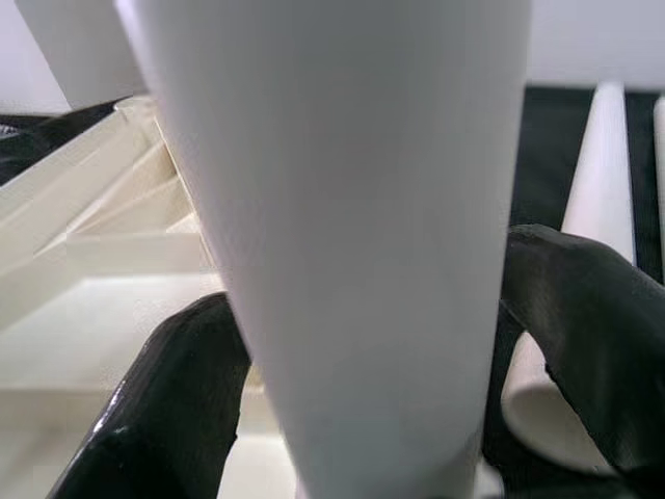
From where the picture was taken, the spot at pixel (x=527, y=273) is about 7.7 centimetres away.
The distance between the lens and the spot at pixel (x=616, y=299) is 6.2 centimetres.
The spot at pixel (x=282, y=382) appears at a camera distance of 6.2 centimetres.
A string stretched from the spot at pixel (x=196, y=416) to the spot at pixel (x=578, y=256) would measure 6.7 centimetres.
The spot at pixel (x=196, y=416) sits 6.6 centimetres from the camera.
The picture puts the spot at pixel (x=435, y=378) at a depth of 6.2 centimetres.
